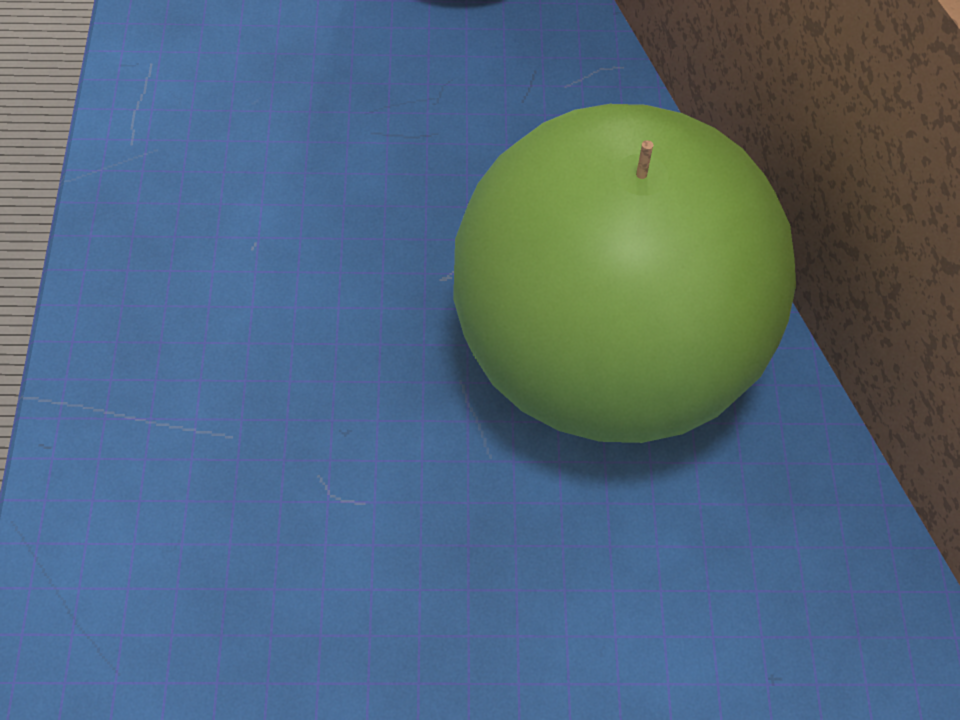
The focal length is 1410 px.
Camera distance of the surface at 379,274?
~39.3 cm

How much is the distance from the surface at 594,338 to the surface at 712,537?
~7.3 cm

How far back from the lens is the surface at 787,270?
~32.8 cm

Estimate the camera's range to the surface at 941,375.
~32.7 cm

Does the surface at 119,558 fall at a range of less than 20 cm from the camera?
no

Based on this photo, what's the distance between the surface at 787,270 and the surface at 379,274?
~11.9 cm

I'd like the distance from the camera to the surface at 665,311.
~30.8 cm

